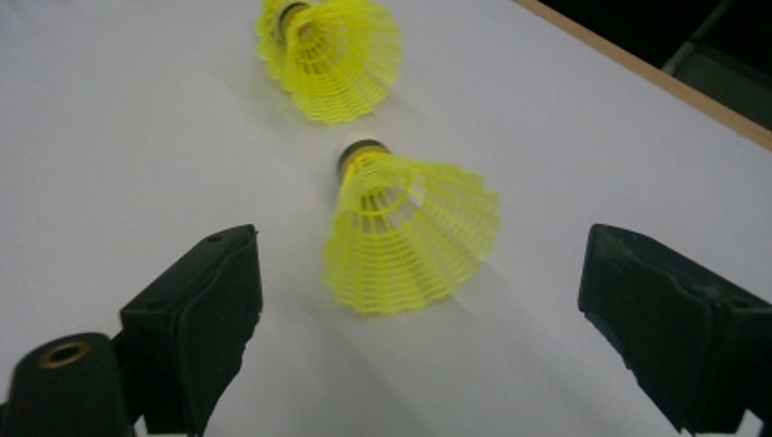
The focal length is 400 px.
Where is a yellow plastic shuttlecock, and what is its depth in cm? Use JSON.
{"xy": [328, 46], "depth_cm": 23.1}
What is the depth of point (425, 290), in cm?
16.4
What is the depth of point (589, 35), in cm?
42.9
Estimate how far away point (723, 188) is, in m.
0.261
